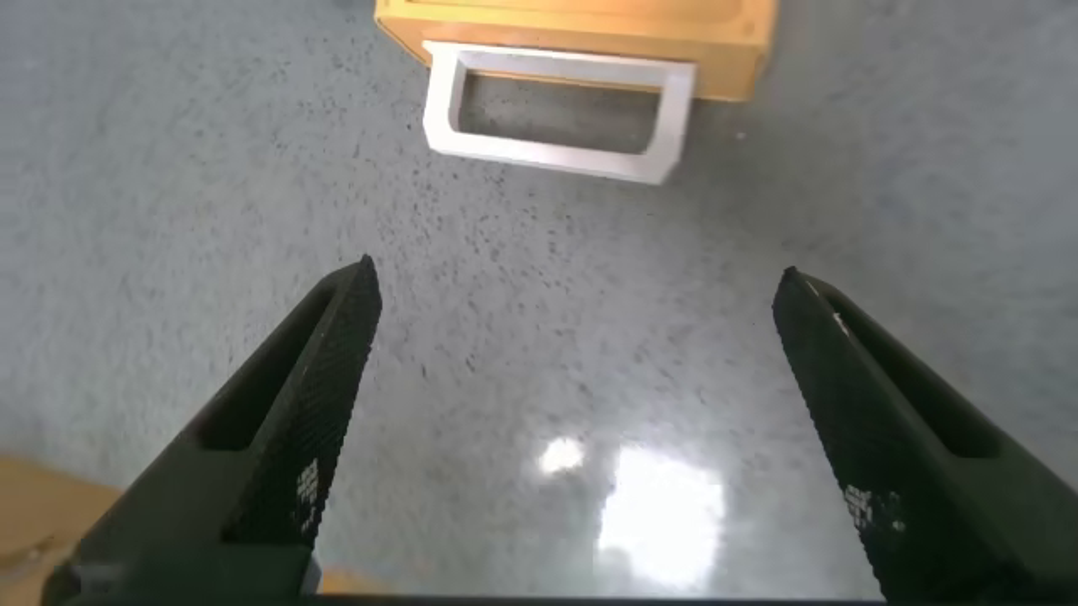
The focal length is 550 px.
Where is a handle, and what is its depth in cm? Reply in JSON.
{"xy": [645, 167], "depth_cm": 27.9}
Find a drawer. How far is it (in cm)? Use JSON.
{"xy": [709, 32], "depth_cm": 23.6}
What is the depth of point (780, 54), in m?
0.30
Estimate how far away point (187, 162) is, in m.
0.41
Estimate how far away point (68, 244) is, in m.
0.44
